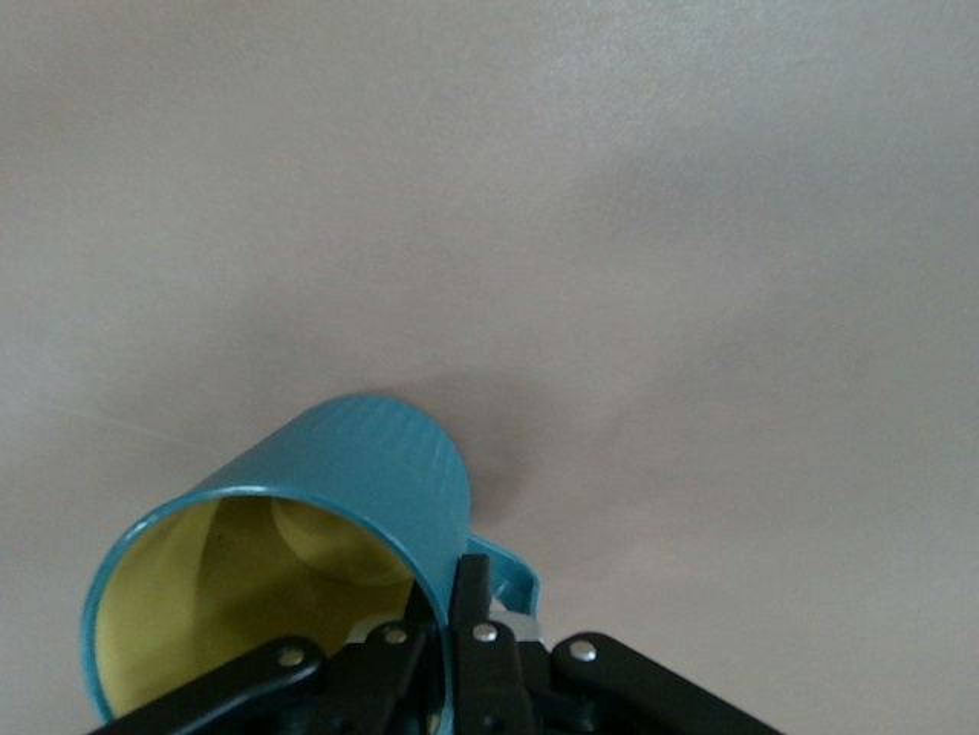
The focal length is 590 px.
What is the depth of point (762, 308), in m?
0.20
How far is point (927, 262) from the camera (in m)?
0.20
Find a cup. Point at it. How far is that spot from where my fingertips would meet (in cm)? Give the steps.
Where the fingertips would meet: at (454, 585), depth ≈ 16.4 cm
Cup: at (308, 539), depth ≈ 21.8 cm
Ahead = object depth - fingertip depth = 21.8 - 16.4 = 5.4 cm
Right of the fingertips ≈ -5.7 cm
Down from the fingertips ≈ 0.3 cm
Straight-line distance = sqrt(ahead^2 + right^2 + down^2) = sqrt(5.4^2 + (-5.7)^2 + 0.3^2) = 7.9 cm
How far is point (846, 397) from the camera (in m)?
0.21
